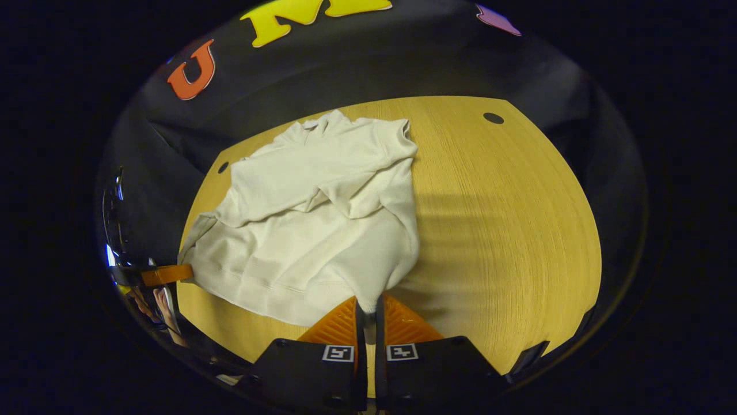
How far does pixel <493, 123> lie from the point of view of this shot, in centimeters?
33 cm

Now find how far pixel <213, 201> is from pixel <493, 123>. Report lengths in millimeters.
800 mm

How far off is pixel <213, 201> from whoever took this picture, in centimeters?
40 cm

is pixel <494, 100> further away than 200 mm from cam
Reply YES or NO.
YES

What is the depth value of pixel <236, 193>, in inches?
13 in

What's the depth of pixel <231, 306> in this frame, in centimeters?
23 cm

